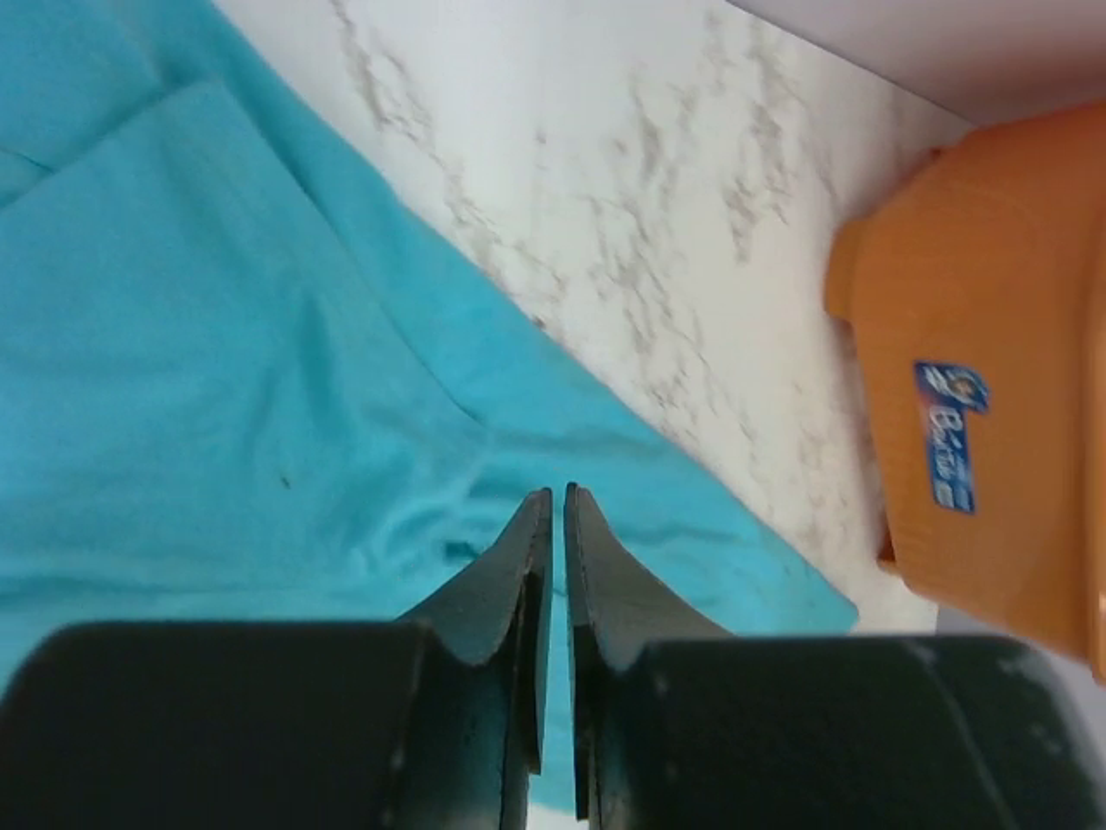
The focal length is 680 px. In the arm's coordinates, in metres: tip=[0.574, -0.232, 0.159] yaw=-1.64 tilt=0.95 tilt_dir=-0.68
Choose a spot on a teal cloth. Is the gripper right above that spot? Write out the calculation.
Teal cloth: at (279, 410)
Going straight down, the gripper lands at: (335, 428)
Error right in the picture ~ -0.020 m
Error up in the picture ~ 0.009 m
Picture right, in the arm's axes = (cos(yaw), sin(yaw)) = (cos(-1.64), sin(-1.64)) = (-0.069, -0.998)
Picture up, in the arm's axes = (-sin(yaw), cos(yaw)) = (0.998, -0.069)
Move = error right * picture right + error up * picture up = -0.020 * (-0.069, -0.998) + 0.009 * (0.998, -0.069) = (0.010, 0.019) m
Goal = tip + move = (0.574, -0.232) + (0.010, 0.019) = (0.584, -0.213) m
Length of the move = sqrt(0.010**2 + 0.019**2) = 0.021 m
Lined up (within 0.02 m)? 0.021 >= 0.02, so no
